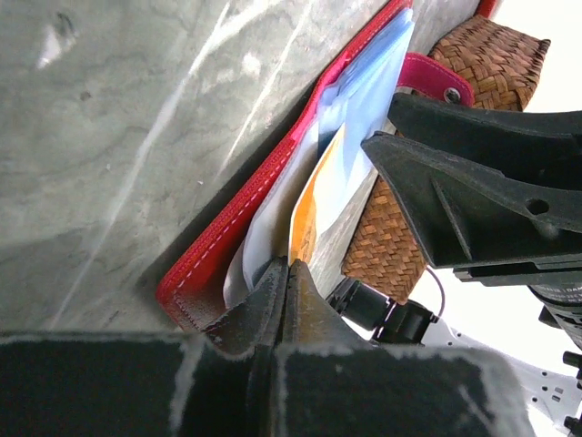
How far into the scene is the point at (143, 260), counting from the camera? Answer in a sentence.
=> I'd say 9.4 centimeters.
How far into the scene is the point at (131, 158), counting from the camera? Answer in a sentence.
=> I'd say 7.4 centimeters.
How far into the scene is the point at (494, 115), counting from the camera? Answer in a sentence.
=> I'd say 19.4 centimeters.
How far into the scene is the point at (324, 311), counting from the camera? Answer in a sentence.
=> I'd say 9.3 centimeters.
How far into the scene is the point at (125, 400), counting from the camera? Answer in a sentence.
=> I'd say 3.1 centimeters.
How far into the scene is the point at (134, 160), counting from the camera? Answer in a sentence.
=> I'd say 7.5 centimeters.
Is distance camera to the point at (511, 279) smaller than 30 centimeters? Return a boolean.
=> True
